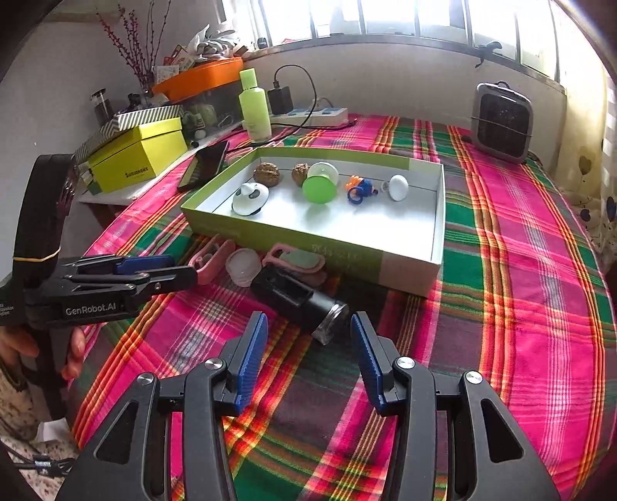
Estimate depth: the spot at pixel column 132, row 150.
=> Looks like 37.6 cm.
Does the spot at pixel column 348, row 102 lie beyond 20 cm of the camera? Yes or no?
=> Yes
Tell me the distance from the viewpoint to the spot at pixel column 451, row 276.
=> Somewhere near 15.8 cm.
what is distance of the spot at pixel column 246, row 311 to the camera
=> Approximately 16.8 cm.
